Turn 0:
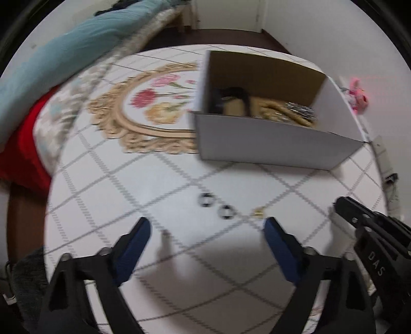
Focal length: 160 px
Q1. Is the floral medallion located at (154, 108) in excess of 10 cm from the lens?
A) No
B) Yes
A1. B

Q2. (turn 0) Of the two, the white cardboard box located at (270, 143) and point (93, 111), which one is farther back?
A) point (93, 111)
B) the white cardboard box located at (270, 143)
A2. A

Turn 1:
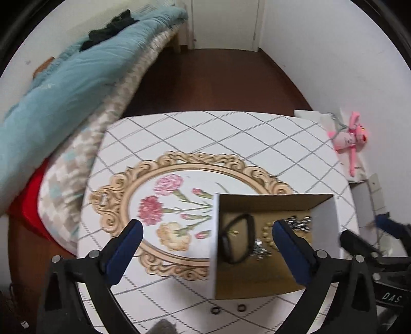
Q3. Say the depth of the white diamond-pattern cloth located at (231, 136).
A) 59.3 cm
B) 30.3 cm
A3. B

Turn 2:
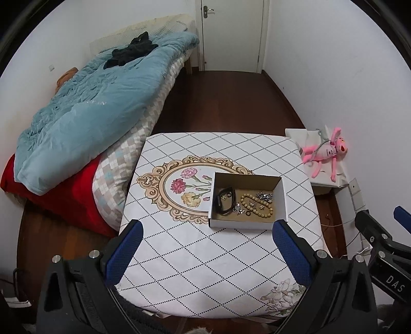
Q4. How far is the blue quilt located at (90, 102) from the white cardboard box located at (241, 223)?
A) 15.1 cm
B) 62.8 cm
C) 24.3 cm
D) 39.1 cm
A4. B

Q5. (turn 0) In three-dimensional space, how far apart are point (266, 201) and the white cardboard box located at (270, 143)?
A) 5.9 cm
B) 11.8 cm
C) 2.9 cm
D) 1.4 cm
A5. A

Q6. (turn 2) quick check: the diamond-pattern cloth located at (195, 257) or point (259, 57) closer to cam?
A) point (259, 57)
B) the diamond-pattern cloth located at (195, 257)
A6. B

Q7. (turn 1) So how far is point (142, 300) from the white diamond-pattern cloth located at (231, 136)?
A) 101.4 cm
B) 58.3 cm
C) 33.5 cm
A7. C

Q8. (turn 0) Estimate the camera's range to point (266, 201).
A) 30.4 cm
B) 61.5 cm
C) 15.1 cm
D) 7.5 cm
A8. C

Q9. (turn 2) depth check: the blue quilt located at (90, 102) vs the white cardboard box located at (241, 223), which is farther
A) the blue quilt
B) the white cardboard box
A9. A

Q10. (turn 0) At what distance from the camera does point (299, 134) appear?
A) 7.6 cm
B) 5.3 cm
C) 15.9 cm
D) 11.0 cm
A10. D

